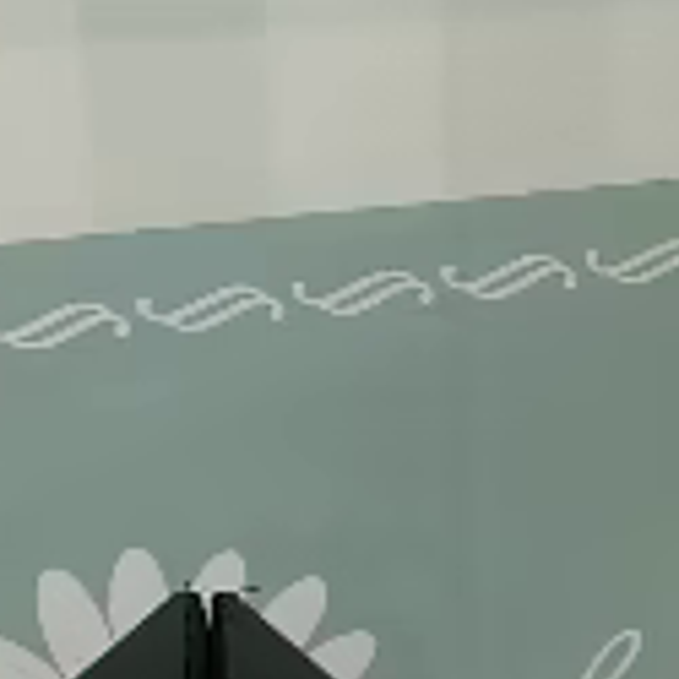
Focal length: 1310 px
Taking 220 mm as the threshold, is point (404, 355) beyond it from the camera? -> yes
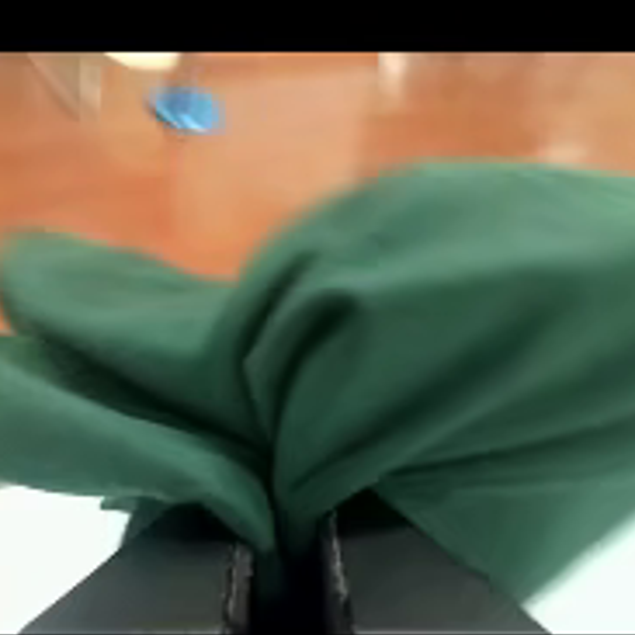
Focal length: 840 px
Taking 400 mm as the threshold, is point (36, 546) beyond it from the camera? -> yes
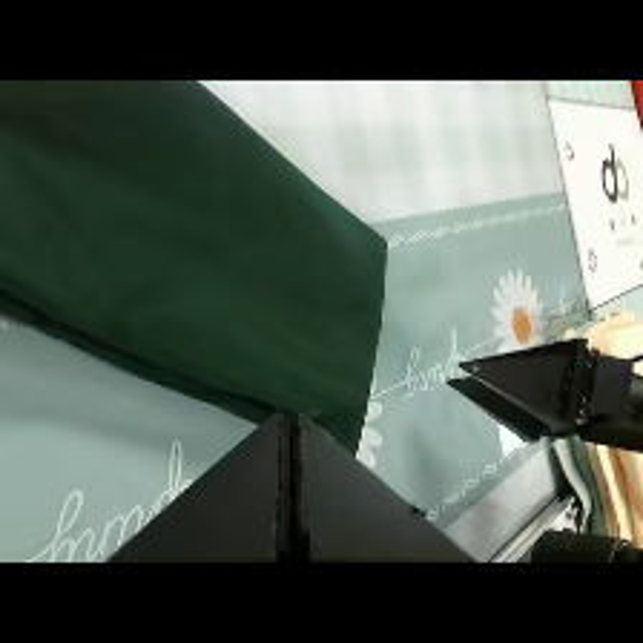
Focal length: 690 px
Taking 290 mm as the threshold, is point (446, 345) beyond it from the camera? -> yes
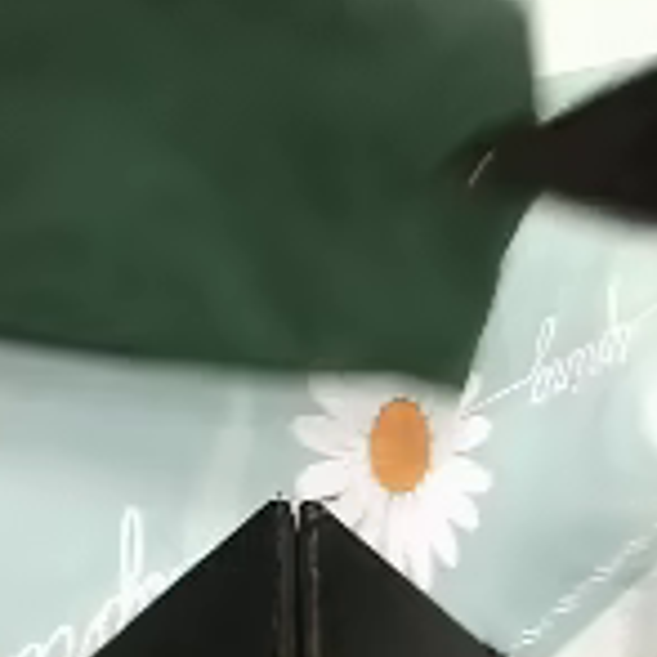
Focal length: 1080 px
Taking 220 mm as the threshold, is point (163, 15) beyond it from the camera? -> yes
